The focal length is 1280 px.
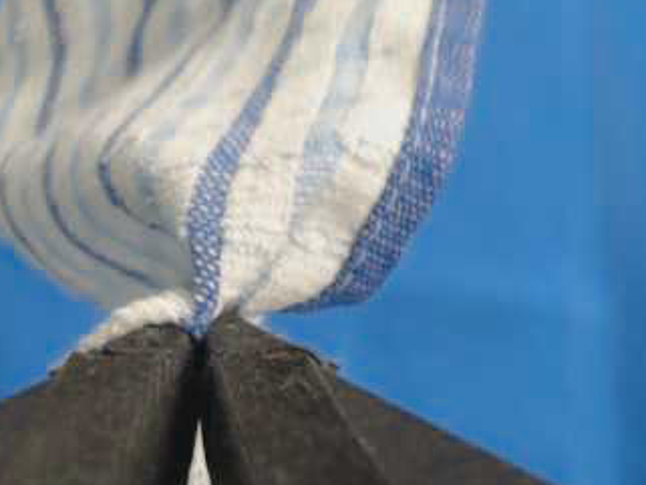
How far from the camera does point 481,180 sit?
50.7 centimetres

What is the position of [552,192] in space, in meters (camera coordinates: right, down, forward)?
(0.088, -0.019, 0.506)

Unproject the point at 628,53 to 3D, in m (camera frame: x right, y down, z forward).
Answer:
(0.123, -0.076, 0.538)

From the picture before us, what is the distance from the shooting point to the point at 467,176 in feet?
1.664

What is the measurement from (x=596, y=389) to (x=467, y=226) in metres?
0.371

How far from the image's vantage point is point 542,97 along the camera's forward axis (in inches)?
20.71

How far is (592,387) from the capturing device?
0.128 m

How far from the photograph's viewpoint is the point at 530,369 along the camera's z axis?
0.449 feet

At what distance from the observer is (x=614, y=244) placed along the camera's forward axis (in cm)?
49.6

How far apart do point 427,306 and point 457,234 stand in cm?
3.4

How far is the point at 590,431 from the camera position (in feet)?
0.396

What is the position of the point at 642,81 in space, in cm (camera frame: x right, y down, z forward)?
(12.7, -6.4, 53.1)

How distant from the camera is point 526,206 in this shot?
50.3cm

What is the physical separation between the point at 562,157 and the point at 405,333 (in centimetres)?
10.0

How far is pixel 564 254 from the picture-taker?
493 millimetres
